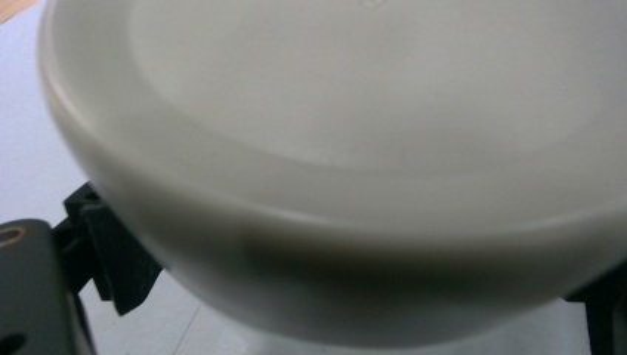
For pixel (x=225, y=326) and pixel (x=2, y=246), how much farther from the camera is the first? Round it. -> Pixel (x=225, y=326) is farther by 10 centimeters.
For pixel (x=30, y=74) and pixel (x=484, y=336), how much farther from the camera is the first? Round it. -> Pixel (x=30, y=74) is farther by 9 centimeters.
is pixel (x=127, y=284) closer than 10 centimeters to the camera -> yes
